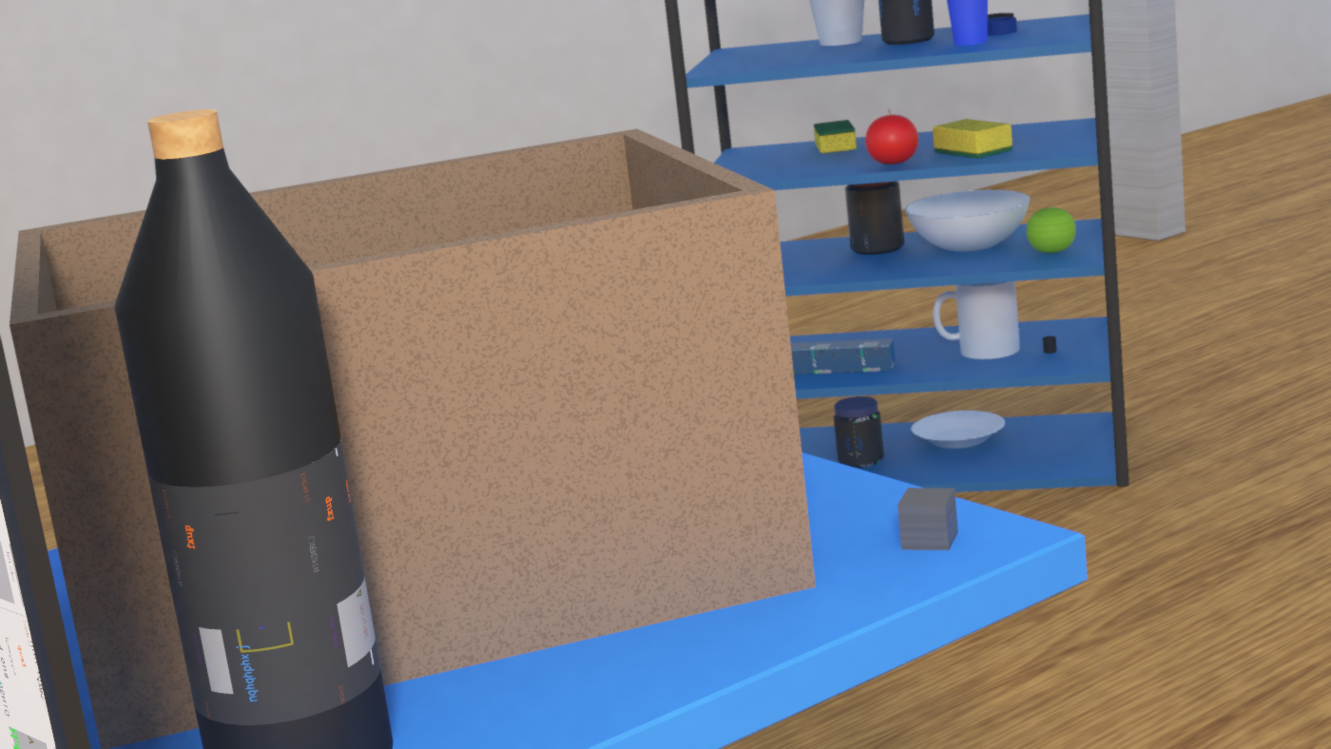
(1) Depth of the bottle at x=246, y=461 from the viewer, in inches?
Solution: 34.3 inches
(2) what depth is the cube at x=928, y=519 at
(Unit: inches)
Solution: 43.8 inches
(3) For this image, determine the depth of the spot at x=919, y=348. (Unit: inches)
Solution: 121.4 inches
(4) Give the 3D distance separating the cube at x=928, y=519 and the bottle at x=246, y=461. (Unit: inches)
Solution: 16.1 inches
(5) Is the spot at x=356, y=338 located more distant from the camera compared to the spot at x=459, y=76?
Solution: No
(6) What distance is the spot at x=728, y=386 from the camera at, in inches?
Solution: 41.1 inches
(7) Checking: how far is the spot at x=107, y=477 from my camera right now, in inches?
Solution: 37.9 inches
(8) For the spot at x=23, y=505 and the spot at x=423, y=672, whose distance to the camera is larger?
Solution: The spot at x=423, y=672
